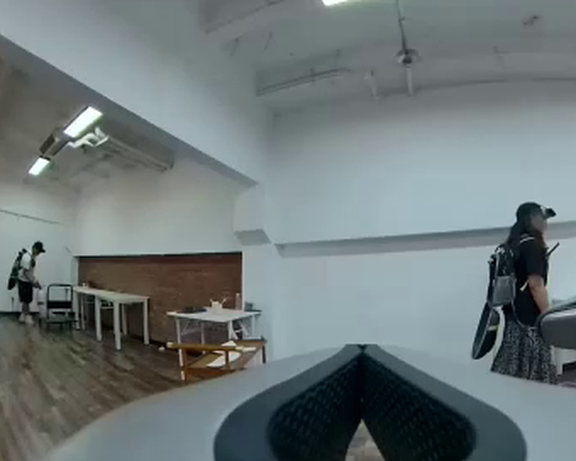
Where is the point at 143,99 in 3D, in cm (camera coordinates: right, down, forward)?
(-103.0, -86.7, 162.0)

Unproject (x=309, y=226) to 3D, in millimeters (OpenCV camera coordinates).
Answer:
(212, -44, 2636)

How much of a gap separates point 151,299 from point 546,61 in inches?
235.50

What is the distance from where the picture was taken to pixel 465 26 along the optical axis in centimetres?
153.1

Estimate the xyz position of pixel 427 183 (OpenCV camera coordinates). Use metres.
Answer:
(1.275, -0.441, 2.096)

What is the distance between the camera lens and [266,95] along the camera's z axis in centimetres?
276.1

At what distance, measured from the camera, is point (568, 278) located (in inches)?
56.10

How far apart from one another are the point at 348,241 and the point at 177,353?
2.953 meters

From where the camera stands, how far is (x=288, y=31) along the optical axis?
208.2 centimetres

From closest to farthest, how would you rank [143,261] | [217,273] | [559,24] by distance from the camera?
[559,24] → [217,273] → [143,261]

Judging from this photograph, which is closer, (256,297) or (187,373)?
(187,373)

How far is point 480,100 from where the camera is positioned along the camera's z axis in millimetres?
1911

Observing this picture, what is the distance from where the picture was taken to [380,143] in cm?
238.2

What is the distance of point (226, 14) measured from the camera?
1.902 meters

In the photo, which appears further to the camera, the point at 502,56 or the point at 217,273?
the point at 217,273

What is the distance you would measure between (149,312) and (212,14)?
4100 mm

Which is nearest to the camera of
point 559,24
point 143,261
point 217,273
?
point 559,24

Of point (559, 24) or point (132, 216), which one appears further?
point (132, 216)

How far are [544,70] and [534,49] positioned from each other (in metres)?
0.351

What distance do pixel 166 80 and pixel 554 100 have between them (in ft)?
11.754

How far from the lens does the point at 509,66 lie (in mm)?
1606

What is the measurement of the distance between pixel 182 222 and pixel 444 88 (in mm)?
3717

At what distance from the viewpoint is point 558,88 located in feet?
4.823
